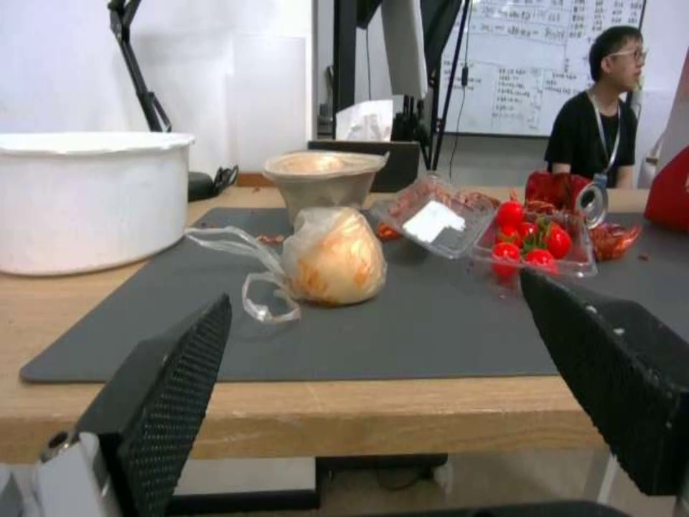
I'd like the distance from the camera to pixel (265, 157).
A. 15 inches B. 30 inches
B
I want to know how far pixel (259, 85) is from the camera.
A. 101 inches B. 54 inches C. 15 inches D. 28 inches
D
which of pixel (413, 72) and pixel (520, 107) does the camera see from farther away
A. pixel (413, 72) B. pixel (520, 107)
B
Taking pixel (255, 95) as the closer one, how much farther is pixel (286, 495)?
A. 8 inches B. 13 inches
B
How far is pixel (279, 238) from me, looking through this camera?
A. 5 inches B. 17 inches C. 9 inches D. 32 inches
B
